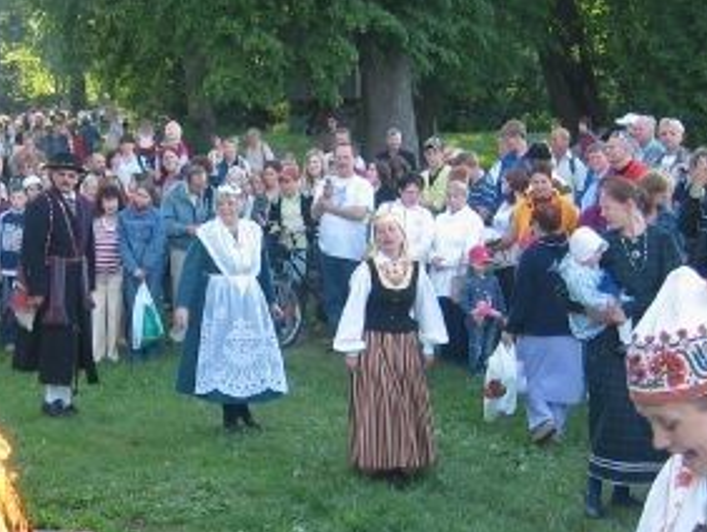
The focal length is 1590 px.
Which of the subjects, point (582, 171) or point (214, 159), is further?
point (214, 159)

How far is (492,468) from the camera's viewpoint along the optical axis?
37.2ft

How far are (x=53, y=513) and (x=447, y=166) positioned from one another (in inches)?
295

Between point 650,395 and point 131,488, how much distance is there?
288 inches

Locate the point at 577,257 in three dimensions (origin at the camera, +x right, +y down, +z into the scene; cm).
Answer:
(143, -5, 1036)

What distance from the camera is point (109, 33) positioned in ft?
85.3

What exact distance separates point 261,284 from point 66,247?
1.77 metres

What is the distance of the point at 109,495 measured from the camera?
411 inches

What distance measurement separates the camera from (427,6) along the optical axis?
2487cm

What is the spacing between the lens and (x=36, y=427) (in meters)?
13.0

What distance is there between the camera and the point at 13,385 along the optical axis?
1497 cm

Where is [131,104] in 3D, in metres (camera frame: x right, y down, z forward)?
(-4.18, -3.05, 29.88)

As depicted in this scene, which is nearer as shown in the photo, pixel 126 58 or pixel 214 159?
pixel 214 159

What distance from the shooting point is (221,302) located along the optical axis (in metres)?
12.8

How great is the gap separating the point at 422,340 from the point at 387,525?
198cm

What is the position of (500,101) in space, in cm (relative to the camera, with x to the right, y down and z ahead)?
(325, -365, 3604)

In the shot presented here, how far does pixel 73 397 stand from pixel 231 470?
299 cm

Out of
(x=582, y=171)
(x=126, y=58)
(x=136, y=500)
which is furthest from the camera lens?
(x=126, y=58)

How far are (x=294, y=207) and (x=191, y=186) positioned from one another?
1.17 m

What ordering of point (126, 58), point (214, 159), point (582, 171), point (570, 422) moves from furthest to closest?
point (126, 58), point (214, 159), point (582, 171), point (570, 422)

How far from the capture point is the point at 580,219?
12.1 m

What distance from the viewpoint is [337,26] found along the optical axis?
23.2 metres

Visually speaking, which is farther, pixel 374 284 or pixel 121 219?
pixel 121 219
